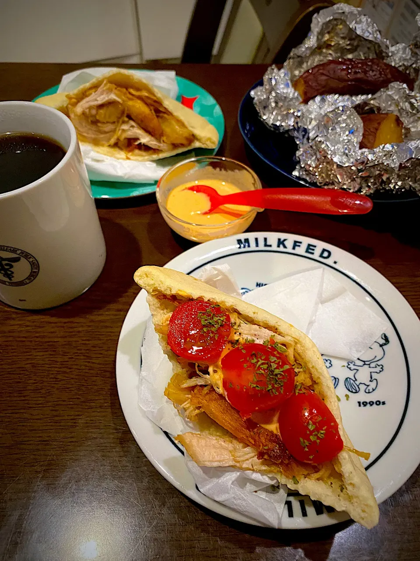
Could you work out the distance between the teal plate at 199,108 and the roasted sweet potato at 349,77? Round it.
14 cm
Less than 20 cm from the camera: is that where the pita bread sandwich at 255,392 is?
No
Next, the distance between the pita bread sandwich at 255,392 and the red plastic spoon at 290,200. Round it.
16 cm
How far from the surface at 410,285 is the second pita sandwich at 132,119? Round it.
27 cm
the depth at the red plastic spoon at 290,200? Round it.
36 cm
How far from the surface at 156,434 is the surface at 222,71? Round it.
39 cm
